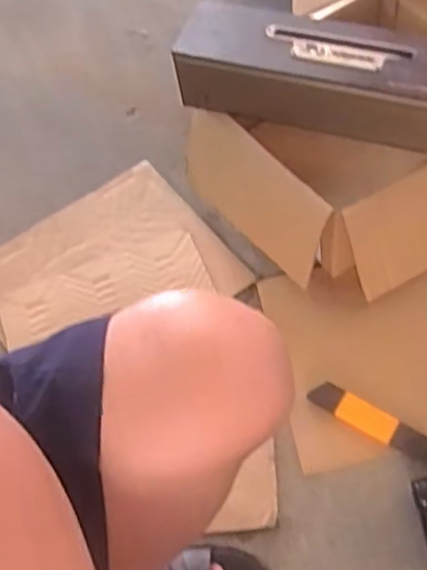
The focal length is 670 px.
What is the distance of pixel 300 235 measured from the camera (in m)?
0.786

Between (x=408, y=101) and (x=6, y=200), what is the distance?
0.581 metres

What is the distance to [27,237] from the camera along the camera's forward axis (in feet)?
2.999

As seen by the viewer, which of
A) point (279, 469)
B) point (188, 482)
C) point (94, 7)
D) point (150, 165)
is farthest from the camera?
point (94, 7)

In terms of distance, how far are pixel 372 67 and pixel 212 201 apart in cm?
29.7

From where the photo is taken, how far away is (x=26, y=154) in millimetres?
1046

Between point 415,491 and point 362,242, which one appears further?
point 362,242

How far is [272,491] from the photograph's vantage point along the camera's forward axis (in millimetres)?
718

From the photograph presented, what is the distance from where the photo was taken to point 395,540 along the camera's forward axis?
670mm

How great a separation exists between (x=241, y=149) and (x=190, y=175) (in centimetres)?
13.2

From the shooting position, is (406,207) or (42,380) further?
(406,207)

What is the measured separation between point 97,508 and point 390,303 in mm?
541

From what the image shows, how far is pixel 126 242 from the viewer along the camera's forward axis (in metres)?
0.911

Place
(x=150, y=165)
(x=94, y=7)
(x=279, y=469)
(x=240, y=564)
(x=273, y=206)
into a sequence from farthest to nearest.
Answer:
(x=94, y=7) → (x=150, y=165) → (x=273, y=206) → (x=279, y=469) → (x=240, y=564)

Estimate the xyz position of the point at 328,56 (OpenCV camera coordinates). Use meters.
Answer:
(0.132, -0.260, 0.750)

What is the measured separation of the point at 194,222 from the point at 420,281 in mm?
308

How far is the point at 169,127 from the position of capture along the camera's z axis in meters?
1.001

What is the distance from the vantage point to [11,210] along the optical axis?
97.5 centimetres

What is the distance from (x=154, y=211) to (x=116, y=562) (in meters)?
0.611

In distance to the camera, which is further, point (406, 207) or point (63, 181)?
point (63, 181)

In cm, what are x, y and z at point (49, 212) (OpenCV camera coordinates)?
(-22.8, -10.2, 96.9)

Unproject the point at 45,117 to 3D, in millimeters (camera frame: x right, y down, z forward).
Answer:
(-263, -266, 1090)

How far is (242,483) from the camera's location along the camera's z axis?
0.719 meters
